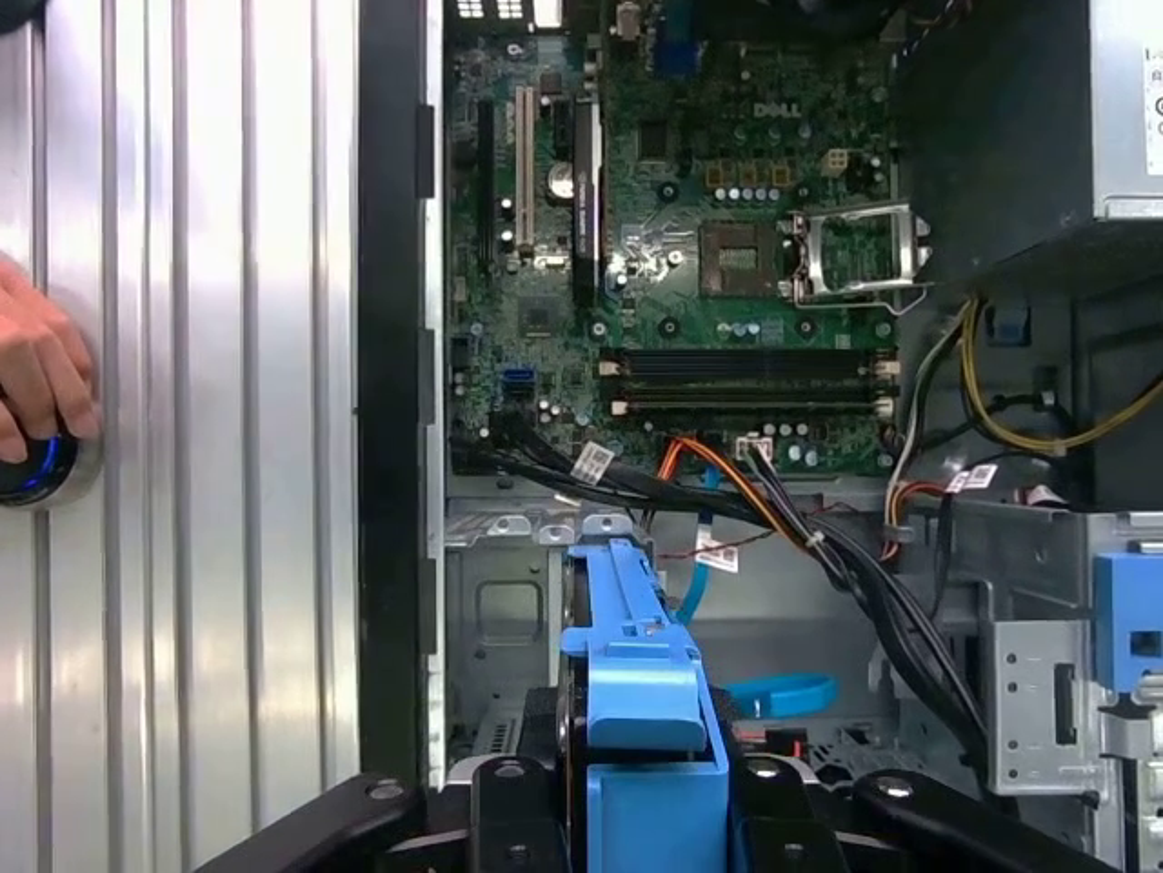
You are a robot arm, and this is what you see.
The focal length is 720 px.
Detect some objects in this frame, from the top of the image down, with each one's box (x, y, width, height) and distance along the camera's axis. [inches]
- green motherboard: [447, 18, 449, 459], 15.8 in
- black cable bundle: [452, 416, 538, 381], 11.8 in
- black cable bundle: [929, 493, 27, 125], 13.1 in

